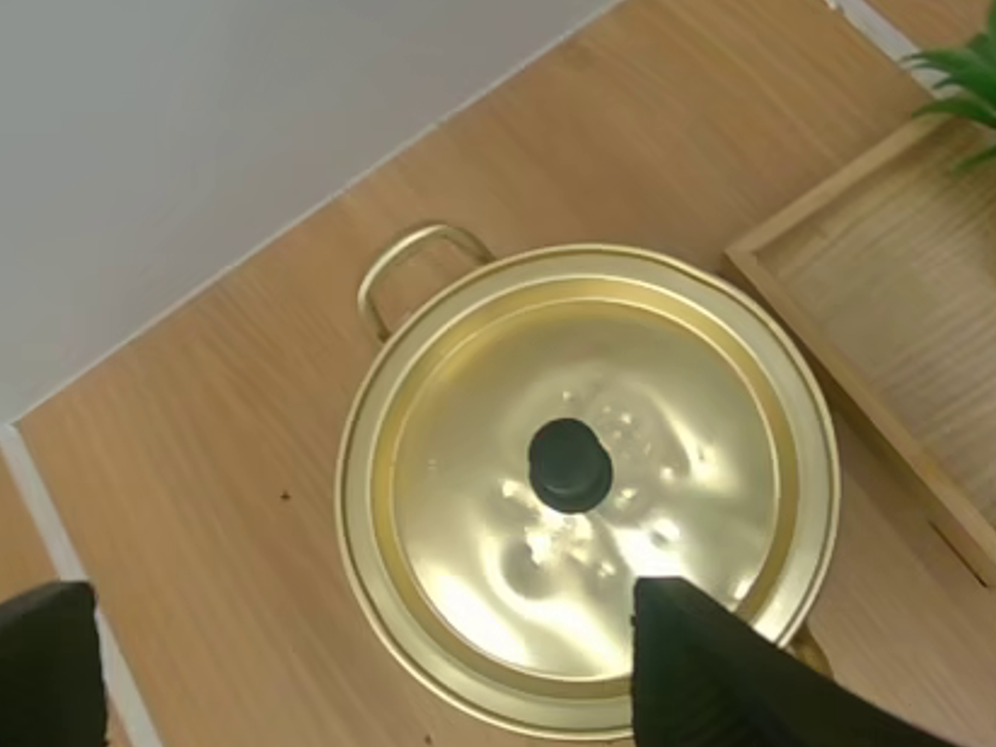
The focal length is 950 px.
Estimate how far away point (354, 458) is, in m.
0.34
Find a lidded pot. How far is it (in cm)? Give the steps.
Location: (588, 479)
Endpoints: (340, 460), (836, 525)
Apparent size = √((836 − 340)² + (525 − 460)²) = 500 px
Physical size ≈ 16.8 cm
Distance = focal length × physical size / apparent size = 950 × 16.8 / 500 = 31.9 cm
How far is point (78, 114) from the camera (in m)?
0.34
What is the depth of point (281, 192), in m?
0.44
